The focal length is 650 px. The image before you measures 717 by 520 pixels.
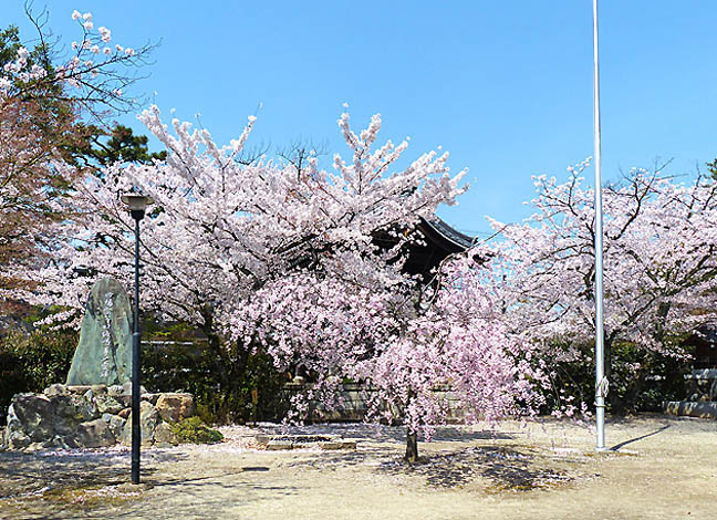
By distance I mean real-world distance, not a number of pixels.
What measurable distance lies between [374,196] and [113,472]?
6.92m

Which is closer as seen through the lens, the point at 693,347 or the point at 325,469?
the point at 325,469

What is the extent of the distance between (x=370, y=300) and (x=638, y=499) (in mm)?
4450

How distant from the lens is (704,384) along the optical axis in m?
19.6

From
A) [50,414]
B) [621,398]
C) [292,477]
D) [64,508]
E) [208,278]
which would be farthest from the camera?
[621,398]

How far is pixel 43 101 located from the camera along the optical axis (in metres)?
10.7

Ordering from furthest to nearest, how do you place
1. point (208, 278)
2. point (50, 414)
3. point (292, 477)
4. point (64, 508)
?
point (208, 278) → point (50, 414) → point (292, 477) → point (64, 508)

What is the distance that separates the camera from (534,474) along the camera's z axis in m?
9.14

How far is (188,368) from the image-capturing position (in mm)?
15203

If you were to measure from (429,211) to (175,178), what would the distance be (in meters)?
5.49

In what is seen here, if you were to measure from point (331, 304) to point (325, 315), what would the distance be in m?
0.28

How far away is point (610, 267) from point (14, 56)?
1895 centimetres

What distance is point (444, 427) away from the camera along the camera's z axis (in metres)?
14.8

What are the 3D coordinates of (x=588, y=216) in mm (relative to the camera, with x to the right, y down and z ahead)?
(5572, -1061, 15852)

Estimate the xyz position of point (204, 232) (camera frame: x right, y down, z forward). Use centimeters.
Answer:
(-321, -56, 1359)

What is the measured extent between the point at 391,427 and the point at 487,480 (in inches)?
247

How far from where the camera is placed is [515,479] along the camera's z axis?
8750 mm

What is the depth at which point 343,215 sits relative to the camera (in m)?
13.1

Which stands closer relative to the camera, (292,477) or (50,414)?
(292,477)

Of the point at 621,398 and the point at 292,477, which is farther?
the point at 621,398

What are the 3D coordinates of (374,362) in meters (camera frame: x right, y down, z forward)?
(0.23, 1.45, 9.24)

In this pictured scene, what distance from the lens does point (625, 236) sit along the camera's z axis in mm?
16266

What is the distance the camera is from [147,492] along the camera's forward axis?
7875 mm
